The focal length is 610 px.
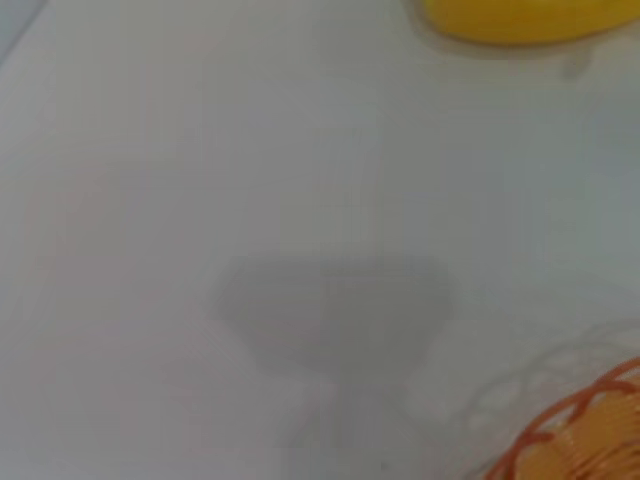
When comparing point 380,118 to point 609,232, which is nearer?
point 609,232

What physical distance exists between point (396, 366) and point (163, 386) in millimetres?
113

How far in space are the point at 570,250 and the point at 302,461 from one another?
0.164m

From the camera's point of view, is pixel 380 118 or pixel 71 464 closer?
pixel 71 464

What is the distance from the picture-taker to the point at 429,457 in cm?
26.3

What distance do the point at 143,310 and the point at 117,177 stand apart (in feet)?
0.309

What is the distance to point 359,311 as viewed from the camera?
302mm

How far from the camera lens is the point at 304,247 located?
0.325 metres

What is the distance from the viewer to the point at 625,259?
29.5cm

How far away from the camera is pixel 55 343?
318 millimetres

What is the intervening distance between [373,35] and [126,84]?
0.167 metres

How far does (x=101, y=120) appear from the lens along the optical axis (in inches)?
15.57

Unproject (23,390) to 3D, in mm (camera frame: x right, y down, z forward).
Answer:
(-144, 74, 307)

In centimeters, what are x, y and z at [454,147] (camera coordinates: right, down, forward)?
(7.9, -5.4, 34.4)

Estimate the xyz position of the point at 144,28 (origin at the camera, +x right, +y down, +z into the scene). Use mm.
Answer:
(-120, -152, 436)

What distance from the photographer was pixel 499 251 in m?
0.307

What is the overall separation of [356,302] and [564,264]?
0.102m

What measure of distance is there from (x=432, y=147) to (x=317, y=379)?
148 millimetres

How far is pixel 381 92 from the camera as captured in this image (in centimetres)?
37.3

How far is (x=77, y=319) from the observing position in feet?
1.060

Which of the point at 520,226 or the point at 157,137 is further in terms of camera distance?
the point at 157,137
